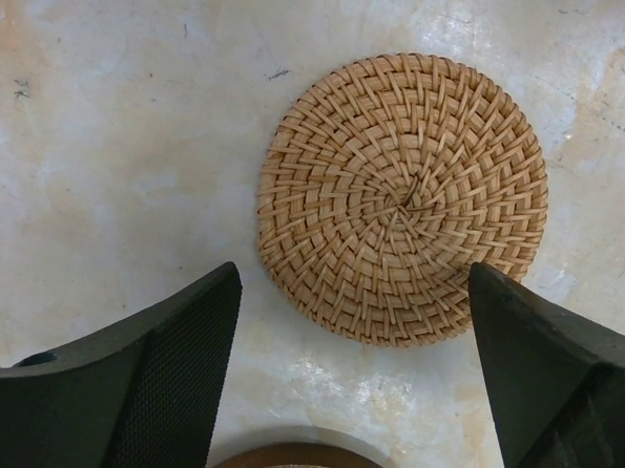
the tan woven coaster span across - 9.6 cm.
